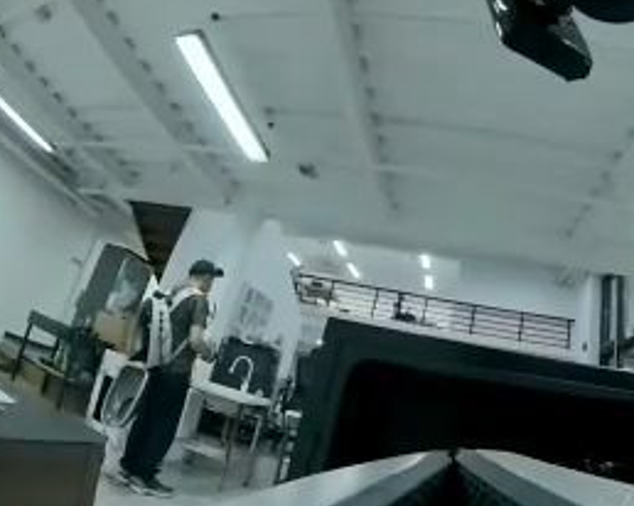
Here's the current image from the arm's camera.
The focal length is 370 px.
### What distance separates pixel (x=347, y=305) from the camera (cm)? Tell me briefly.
The depth of pixel (x=347, y=305) is 519.9 cm.

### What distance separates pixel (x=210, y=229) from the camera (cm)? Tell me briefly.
The depth of pixel (x=210, y=229) is 469.4 cm.

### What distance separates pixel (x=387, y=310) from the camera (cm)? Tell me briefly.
The depth of pixel (x=387, y=310) is 503.9 cm.

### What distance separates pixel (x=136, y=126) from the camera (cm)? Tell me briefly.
The depth of pixel (x=136, y=126) is 394.4 cm.

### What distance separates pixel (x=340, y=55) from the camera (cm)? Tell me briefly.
The depth of pixel (x=340, y=55) is 204.4 cm.

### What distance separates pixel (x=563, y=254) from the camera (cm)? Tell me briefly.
The depth of pixel (x=563, y=254) is 312.6 cm.

